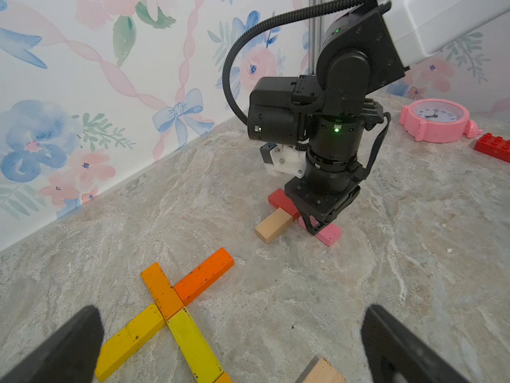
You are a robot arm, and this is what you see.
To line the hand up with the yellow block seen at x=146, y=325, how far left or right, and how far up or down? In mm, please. left 112 mm, down 246 mm
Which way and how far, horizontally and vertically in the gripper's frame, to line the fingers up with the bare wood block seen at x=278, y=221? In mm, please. right 72 mm, down 197 mm
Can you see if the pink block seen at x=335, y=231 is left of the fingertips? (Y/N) N
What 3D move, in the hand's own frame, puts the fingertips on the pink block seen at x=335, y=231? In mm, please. right 155 mm, down 193 mm, forward 264 mm
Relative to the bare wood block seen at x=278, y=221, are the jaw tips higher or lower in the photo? lower
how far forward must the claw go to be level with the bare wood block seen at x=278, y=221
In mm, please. 292 mm
